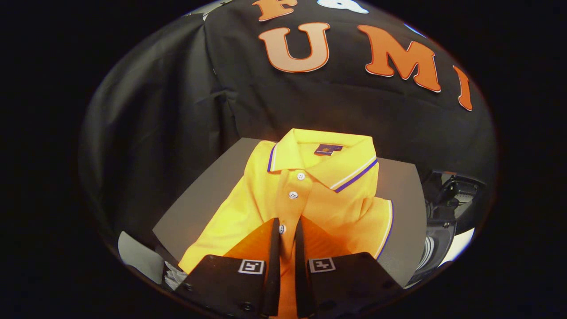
- I want to know how far pixel 193,193 is from the camera.
- 20.2 cm
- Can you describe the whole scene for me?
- A yellow-orange collared shirt with dark and white trim lies on a grey surface, with a black two-fingered gripper reaching in from the bottom of the view. Behind it hangs black cloth with large letters on it, including a U and an M. The round wide-angle view is surrounded by black.
- What's the distance between the grey board at pixel 199,208 and pixel 385,74?
- 76.4 cm
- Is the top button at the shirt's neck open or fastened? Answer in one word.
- Open
- How far away does pixel 211,130 sit from the point where this was shot?
- 67.6 cm
- Which has the larger depth value, the grey board at pixel 199,208 or pixel 266,76?
- pixel 266,76
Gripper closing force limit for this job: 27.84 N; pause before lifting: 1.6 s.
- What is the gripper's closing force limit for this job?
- The gripper's closing force limit is 27.84 N.
